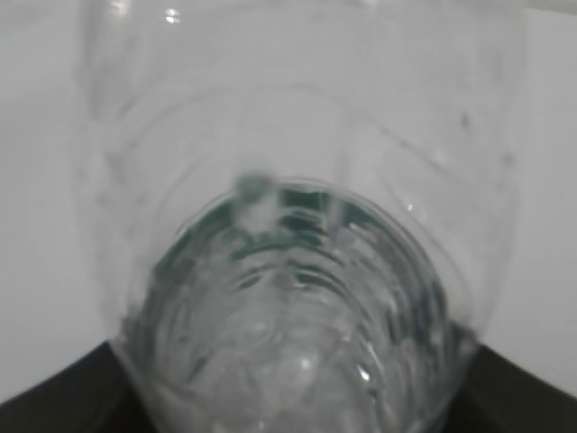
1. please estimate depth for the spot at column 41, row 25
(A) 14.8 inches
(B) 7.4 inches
A
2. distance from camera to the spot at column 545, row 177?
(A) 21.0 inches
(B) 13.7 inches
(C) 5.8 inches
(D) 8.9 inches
D
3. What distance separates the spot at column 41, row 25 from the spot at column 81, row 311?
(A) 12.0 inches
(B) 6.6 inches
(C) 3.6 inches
A
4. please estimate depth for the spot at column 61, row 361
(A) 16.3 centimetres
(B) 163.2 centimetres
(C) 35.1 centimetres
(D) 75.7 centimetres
A
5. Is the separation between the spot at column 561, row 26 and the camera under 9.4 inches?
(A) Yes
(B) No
B
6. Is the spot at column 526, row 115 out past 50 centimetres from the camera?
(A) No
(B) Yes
A
